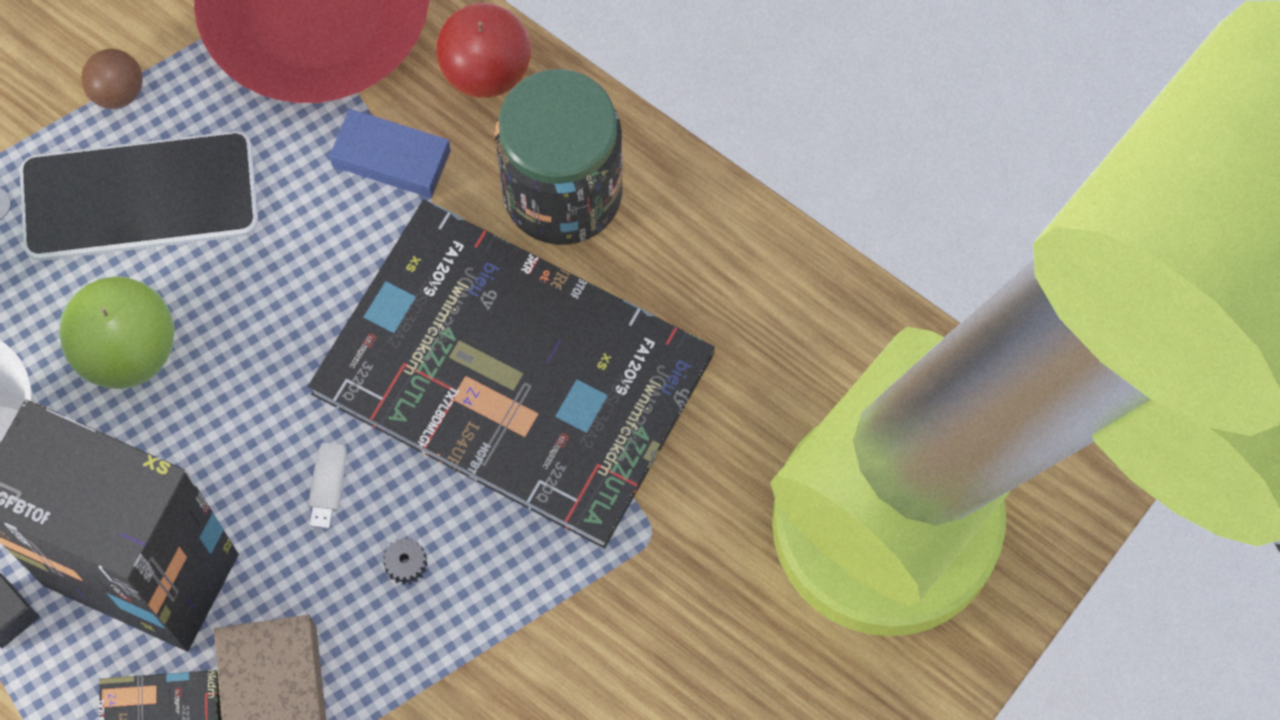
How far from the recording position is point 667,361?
4.921 ft

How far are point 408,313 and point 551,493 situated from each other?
15.1 cm

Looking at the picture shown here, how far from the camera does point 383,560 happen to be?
1.46 m

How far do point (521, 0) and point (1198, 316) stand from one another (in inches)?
64.68

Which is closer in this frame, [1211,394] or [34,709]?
[1211,394]

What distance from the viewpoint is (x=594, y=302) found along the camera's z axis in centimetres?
151.3

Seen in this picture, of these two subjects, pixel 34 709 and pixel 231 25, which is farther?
pixel 231 25

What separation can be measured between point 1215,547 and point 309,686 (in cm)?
107.8

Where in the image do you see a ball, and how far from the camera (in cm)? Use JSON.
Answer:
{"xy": [112, 78], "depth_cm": 154.2}

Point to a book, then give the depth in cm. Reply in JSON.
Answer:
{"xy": [512, 372], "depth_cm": 149.7}

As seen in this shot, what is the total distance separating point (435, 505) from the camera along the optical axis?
1486mm

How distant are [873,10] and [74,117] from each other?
40.72 inches

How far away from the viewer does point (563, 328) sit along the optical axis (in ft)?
4.95

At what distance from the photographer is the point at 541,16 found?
2385 mm

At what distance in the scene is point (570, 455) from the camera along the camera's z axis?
4.854 feet

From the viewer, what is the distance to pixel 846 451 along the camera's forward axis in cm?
131.3

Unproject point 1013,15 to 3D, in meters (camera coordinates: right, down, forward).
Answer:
(0.375, -0.346, 2.386)

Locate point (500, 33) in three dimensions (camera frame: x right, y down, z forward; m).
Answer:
(-0.090, -0.211, 1.533)
